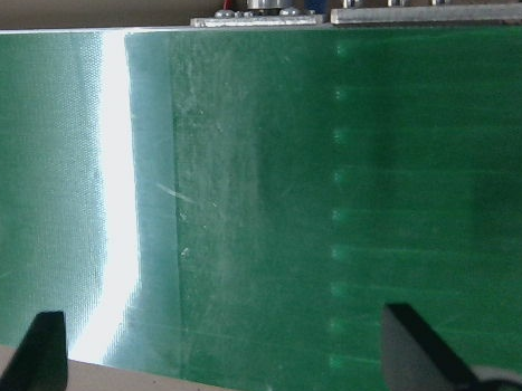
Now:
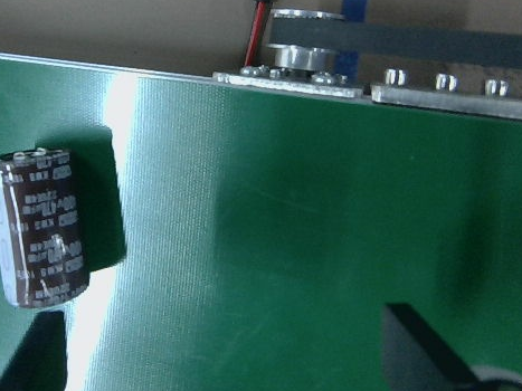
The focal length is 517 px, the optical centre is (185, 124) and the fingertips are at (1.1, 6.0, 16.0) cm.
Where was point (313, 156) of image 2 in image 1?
[287, 83]
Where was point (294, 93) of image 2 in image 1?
[263, 27]
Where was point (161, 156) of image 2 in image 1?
[151, 105]
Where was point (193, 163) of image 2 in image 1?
[181, 108]
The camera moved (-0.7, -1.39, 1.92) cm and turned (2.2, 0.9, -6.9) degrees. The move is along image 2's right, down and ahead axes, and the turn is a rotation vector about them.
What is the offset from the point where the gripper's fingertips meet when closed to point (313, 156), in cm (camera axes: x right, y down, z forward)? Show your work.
Same point in image 1: (287, 83)
Lens distortion: small
Corrected for the turn = (287, 83) rotated by (-2.2, -0.9, 6.9) degrees = (281, 115)
Disparity in y = 115 - 156 = -41 px
Pixels from centre = 115 - 124 = -9 px
Depth = (focal length × move down - pixels from centre × move ahead) / disparity = (517 × (-1.39) - (-9) × 1.92) / (-41) = (-718.63 - (-17.28)) / (-41) = -701.35 / (-41) = 17.1 cm
Right of the camera = (x - centre x) × depth / focal length = (313 - 185) × 17.1 / 517 = 4.2 cm
Down from the camera = (y - centre y) × depth / focal length = (156 - 124) × 17.1 / 517 = 1.1 cm
From the fingertips = (right, down, depth) - fingertips = (4.2, 1.1, 17.1) - (1.1, 6.0, 16.0) = (3.1, -4.9, 1.1) cm
Between the fingers? no
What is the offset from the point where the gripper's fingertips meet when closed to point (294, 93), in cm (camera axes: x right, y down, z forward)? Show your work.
Same point in image 1: (263, 27)
Lens distortion: small
Corrected for the turn = (263, 27) rotated by (-2.2, -0.9, 6.9) degrees = (264, 57)
Disparity in y = 57 - 93 = -36 px
Pixels from centre = 57 - 124 = -67 px
Depth = (focal length × move down - pixels from centre × move ahead) / disparity = (517 × (-1.39) - (-67) × 1.92) / (-36) = (-718.63 - (-128.64)) / (-36) = -589.99 / (-36) = 16.4 cm
Right of the camera = (x - centre x) × depth / focal length = (294 - 185) × 16.4 / 517 = 3.5 cm
Down from the camera = (y - centre y) × depth / focal length = (93 - 124) × 16.4 / 517 = -1.0 cm
From the fingertips = (right, down, depth) - fingertips = (3.5, -1.0, 16.4) - (1.1, 6.0, 16.0) = (2.4, -7.0, 0.4) cm
Between the fingers? no
